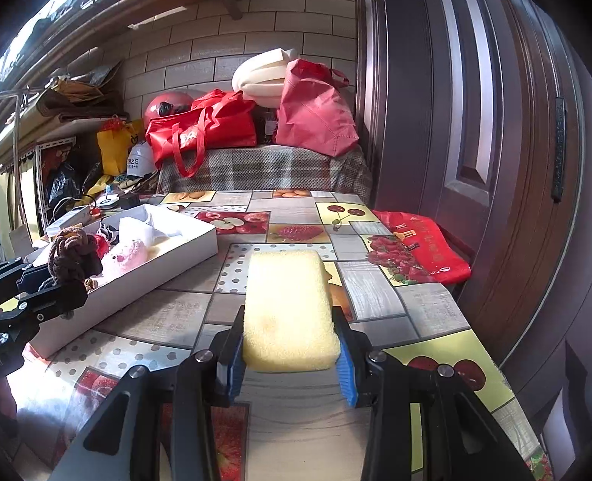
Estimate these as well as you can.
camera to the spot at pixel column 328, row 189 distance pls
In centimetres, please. Around 69.2 centimetres
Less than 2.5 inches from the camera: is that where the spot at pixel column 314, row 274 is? No
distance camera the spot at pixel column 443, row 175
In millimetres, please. Around 590 millimetres
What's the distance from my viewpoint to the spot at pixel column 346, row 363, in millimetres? Around 75 millimetres
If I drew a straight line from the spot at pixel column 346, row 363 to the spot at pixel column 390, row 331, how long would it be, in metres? Around 0.150 metres
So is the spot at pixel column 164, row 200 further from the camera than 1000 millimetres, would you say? No
